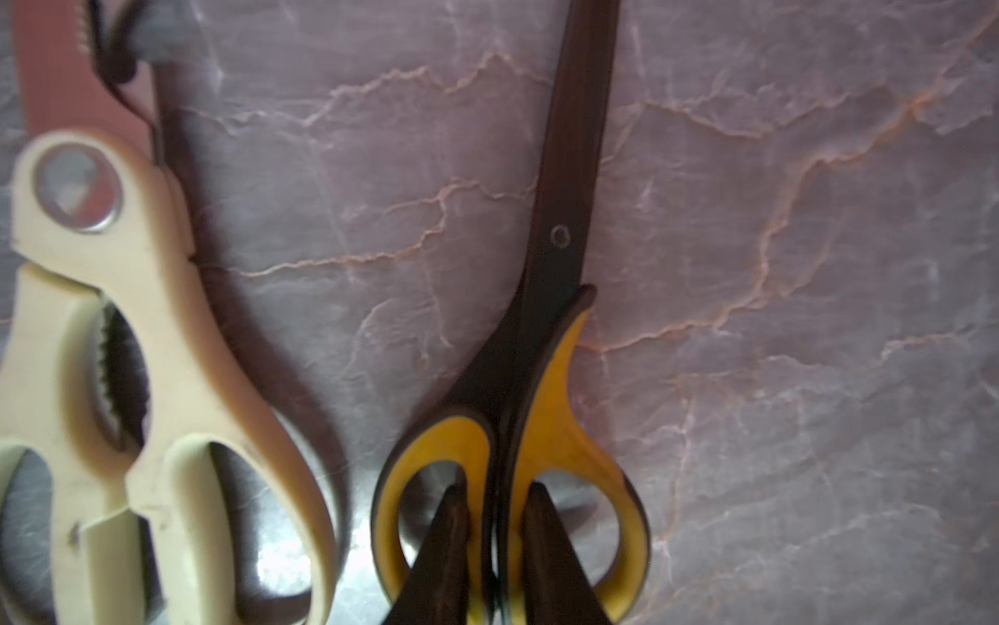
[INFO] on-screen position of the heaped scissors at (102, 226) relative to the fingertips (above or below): above
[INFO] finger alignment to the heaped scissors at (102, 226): 3.2 inches to the left, 2.7 inches up
